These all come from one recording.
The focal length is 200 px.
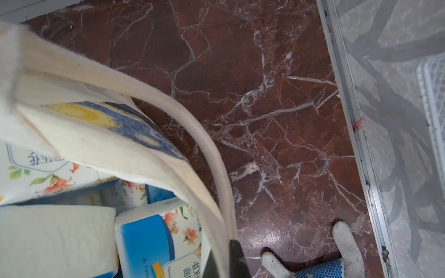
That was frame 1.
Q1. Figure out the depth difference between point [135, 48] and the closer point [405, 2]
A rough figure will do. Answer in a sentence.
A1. The range offset of point [135, 48] beyond point [405, 2] is 8 cm.

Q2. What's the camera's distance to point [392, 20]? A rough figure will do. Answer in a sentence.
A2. The range from the camera to point [392, 20] is 27 cm.

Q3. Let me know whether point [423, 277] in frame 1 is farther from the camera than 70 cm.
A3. No.

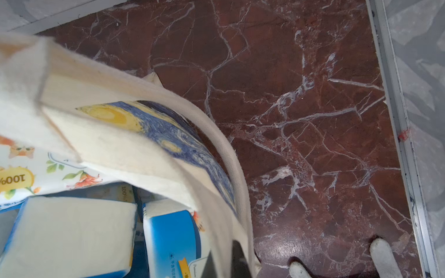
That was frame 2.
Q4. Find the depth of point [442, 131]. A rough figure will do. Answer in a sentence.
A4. As far as I can tell, point [442, 131] is 29 cm from the camera.

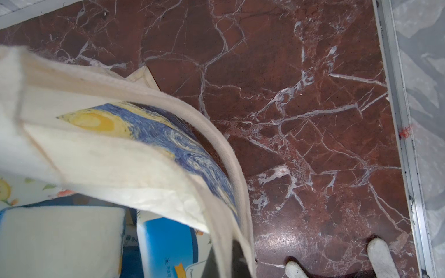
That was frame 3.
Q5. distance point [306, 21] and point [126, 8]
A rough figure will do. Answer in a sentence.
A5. Between point [306, 21] and point [126, 8], the distance is 28 cm.

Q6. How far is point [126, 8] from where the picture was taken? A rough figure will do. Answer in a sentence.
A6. The range from the camera to point [126, 8] is 32 cm.

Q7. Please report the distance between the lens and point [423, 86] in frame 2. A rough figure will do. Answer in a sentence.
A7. From the lens, point [423, 86] in frame 2 is about 30 cm away.

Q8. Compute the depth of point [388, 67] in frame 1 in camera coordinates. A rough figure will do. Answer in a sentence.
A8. The distance between the lens and point [388, 67] in frame 1 is 30 cm.

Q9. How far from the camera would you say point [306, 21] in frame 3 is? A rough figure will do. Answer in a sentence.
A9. The distance from the camera to point [306, 21] in frame 3 is 29 cm.

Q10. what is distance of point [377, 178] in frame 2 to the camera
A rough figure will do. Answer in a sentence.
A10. The range from the camera to point [377, 178] in frame 2 is 31 cm.

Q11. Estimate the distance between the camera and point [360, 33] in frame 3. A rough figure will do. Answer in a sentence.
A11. As far as I can tell, point [360, 33] in frame 3 is 29 cm from the camera.

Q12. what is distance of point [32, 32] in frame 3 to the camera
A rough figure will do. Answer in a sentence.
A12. The estimated depth of point [32, 32] in frame 3 from the camera is 34 cm.

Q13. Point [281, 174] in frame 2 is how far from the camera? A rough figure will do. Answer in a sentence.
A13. Point [281, 174] in frame 2 appears at a camera distance of 33 cm.

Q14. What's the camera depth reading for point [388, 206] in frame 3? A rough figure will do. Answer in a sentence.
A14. The camera sees point [388, 206] in frame 3 at a depth of 31 cm.

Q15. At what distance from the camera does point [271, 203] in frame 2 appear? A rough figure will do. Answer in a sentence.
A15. Looking through the camera, point [271, 203] in frame 2 is about 33 cm away.

